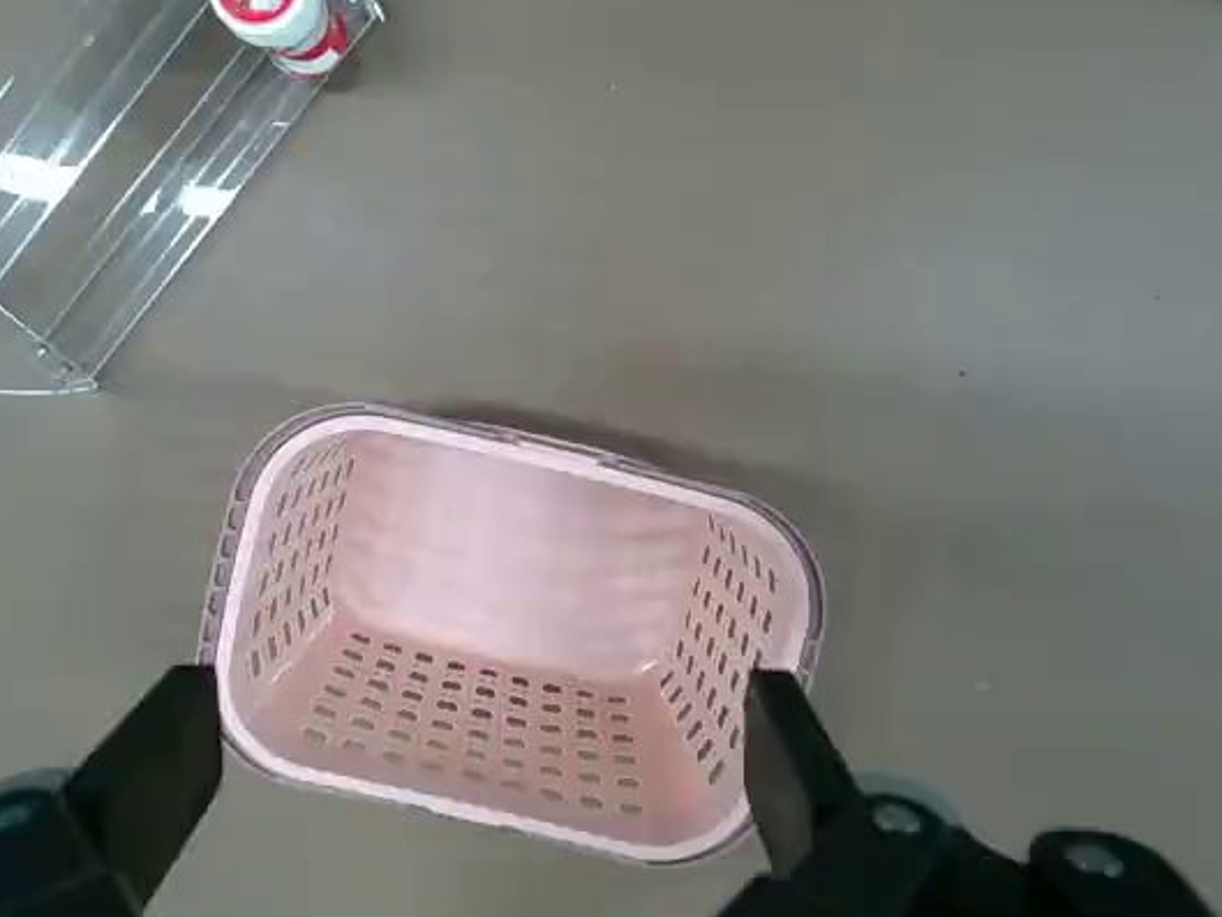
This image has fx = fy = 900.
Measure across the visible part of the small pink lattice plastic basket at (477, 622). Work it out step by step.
Actual size: about 19.2 cm
Edges: (467, 819), (553, 443)
Size in the image = sqrt((553 - 467)^2 + (819 - 443)^2) = 386 px
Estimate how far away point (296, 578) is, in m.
0.53
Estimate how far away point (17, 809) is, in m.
0.10
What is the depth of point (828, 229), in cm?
59.6
